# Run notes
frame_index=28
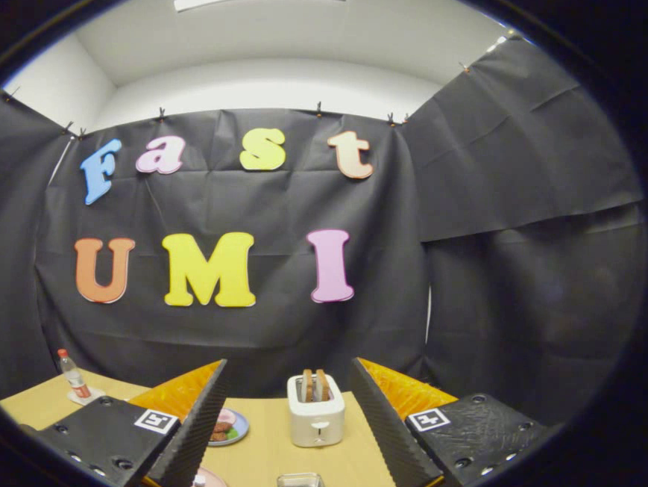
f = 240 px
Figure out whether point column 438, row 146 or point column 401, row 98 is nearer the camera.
point column 438, row 146
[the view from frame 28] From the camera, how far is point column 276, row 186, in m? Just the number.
0.930
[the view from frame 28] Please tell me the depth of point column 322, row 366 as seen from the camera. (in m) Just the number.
0.814
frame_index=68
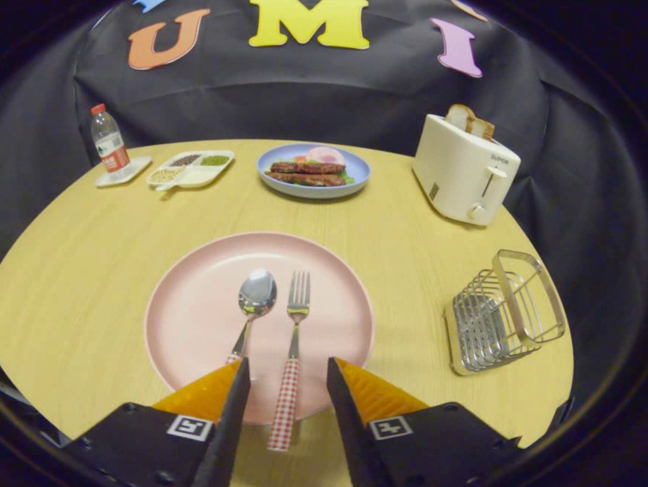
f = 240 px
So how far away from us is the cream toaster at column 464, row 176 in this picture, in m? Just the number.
0.310
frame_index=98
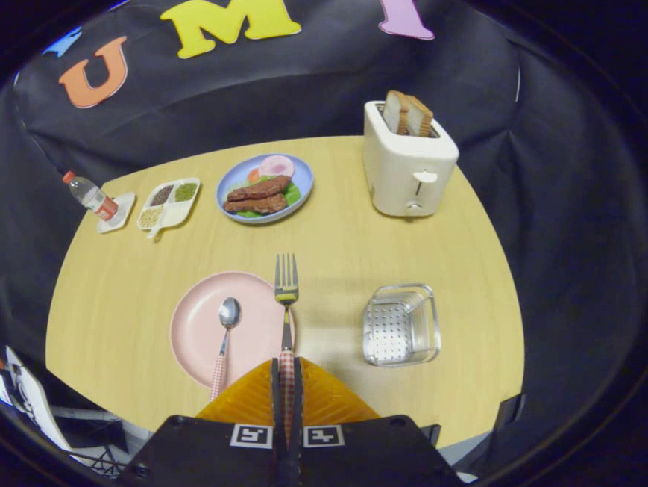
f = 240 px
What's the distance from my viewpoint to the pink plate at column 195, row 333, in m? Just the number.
0.318
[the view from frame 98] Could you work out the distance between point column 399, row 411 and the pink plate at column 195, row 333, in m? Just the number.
0.347
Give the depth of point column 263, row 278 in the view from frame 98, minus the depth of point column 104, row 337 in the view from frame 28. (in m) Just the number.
-0.184
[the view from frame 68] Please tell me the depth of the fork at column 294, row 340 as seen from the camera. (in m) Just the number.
0.186
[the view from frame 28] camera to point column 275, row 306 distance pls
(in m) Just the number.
0.816
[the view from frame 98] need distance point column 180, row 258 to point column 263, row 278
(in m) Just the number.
0.183
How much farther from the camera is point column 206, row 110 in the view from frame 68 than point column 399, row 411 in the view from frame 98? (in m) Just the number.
0.307
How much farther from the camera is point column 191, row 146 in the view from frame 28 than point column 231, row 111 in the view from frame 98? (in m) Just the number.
0.291
